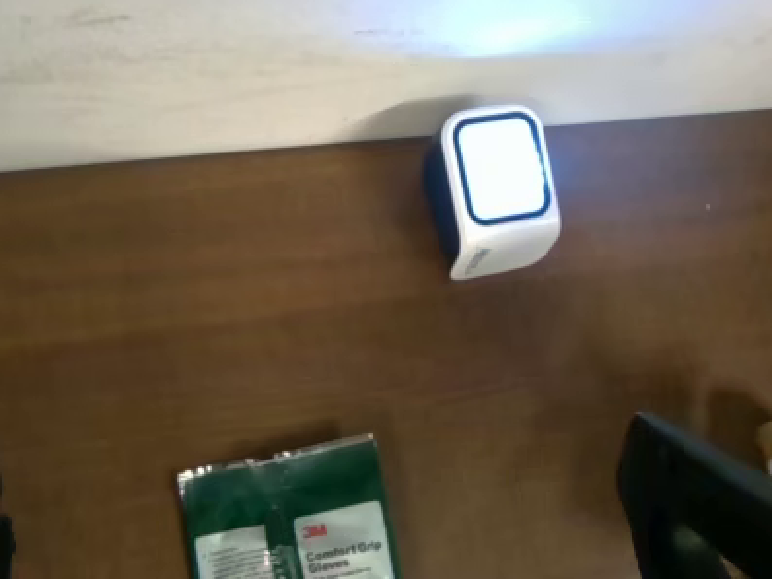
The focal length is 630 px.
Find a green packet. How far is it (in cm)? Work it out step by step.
Location: (286, 513)
Opposite edges: (189, 540), (386, 505)
Size in pixels = sqrt((386 - 189)^2 + (540 - 505)^2) = 200 px
True size: about 13.9 cm
Distance from the camera = focal length * true size / size in pixels = 630 * 13.9 / 200 = 43.8 cm
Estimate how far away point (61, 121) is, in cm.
47.9
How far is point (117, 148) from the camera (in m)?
0.528
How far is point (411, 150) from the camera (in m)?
0.586
